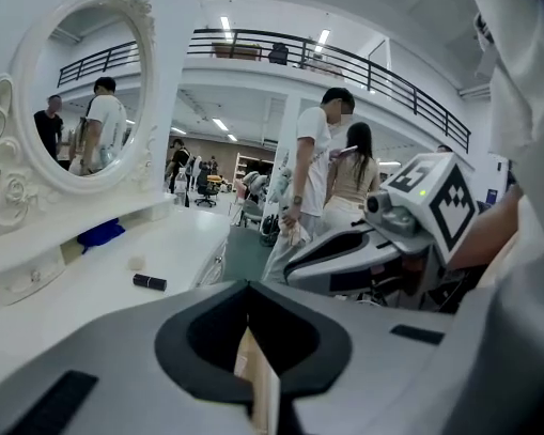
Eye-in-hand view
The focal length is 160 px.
Say whether pixel x=309, y=112 is located less than 600 millimeters from the camera that shot this. -> No.
How far from pixel x=251, y=247 is pixel x=328, y=109? Tell me briefly. -> They're about 1957 millimeters apart.
Assess if pixel x=157, y=281 is at a larger distance from the camera than pixel x=180, y=179. -> No.
farther from camera: pixel x=242, y=171 or pixel x=326, y=165? Tell me briefly. -> I'd go with pixel x=242, y=171.
